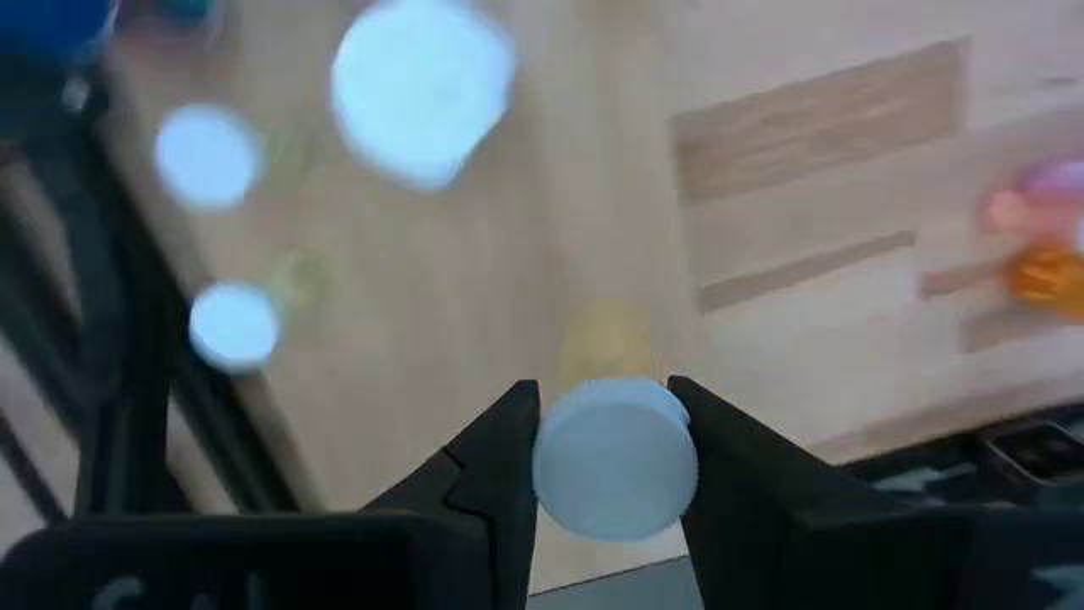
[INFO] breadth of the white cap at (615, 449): 2.4cm
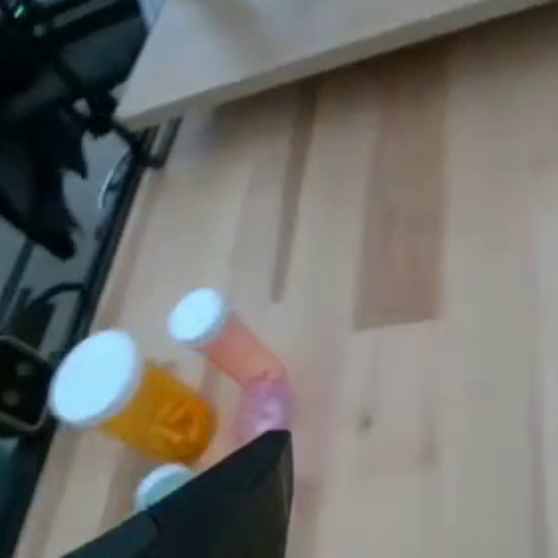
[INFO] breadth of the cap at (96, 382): 4.5cm
